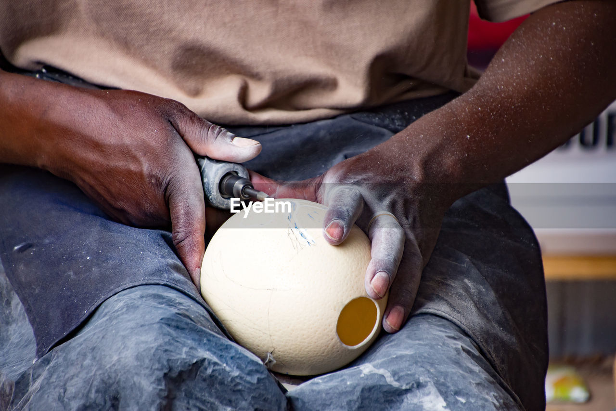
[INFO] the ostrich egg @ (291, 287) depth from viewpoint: 54.7 centimetres
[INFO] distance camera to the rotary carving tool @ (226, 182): 60.4 centimetres
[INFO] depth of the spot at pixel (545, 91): 68.5 centimetres
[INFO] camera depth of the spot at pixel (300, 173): 71.1 centimetres
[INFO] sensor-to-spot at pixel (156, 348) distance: 46.7 centimetres
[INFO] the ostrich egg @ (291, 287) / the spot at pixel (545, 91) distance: 32.1 centimetres
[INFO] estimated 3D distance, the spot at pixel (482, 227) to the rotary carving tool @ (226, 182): 26.3 centimetres
